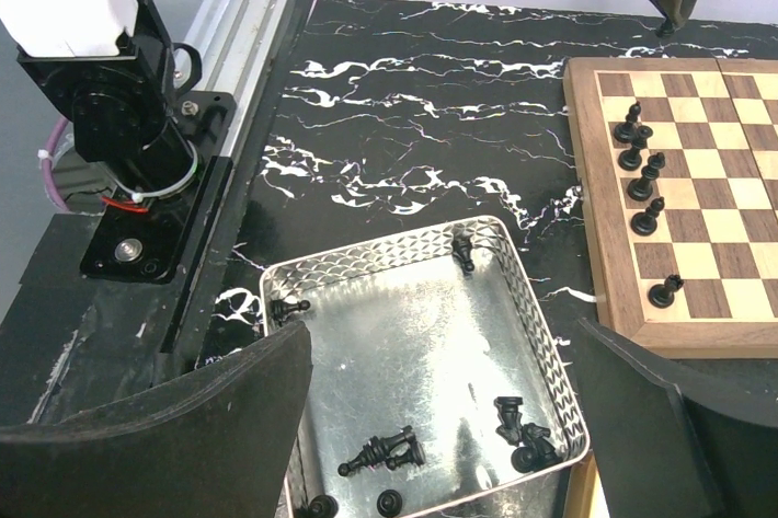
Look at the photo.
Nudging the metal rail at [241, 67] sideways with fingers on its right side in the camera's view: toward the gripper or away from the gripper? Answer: away from the gripper
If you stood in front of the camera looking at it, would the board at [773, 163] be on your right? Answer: no
